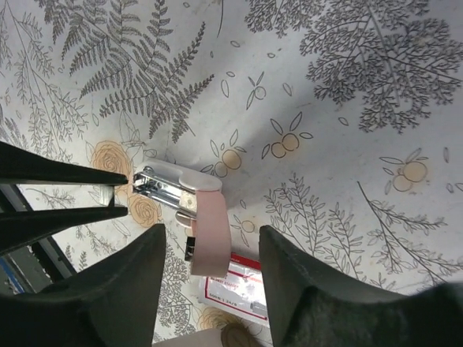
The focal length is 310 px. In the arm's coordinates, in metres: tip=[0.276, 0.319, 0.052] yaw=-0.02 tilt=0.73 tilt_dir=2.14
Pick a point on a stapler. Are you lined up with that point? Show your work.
Stapler: pixel (188, 191)
Going straight down, the gripper lands at: (211, 231)
Error right in the image: about -0.027 m
Error up in the image: about 0.009 m
Image right, in the arm's axes = (cos(yaw), sin(yaw)) = (cos(-0.02), sin(-0.02)) = (1.000, -0.020)
Image up, in the arm's axes = (-sin(yaw), cos(yaw)) = (0.020, 1.000)
Move = error right * image right + error up * image up = -0.027 * (1.000, -0.020) + 0.009 * (0.020, 1.000) = (-0.027, 0.010) m
Target = tip + move = (0.276, 0.319) + (-0.027, 0.010) = (0.249, 0.329) m
Distance to move = sqrt((-0.027)^2 + 0.010^2) = 0.029 m
Lined up (within 0.02 m)? 0.029 >= 0.02, so no
